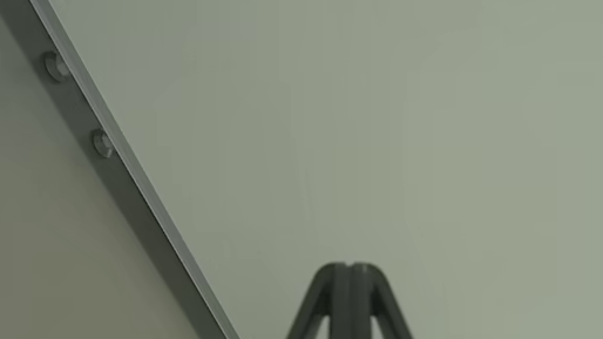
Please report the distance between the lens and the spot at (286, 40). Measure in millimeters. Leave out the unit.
590
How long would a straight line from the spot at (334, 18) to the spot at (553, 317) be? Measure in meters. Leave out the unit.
0.447
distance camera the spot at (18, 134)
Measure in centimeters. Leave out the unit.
65.1
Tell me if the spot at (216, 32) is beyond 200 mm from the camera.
Yes.
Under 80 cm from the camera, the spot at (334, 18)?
Yes.
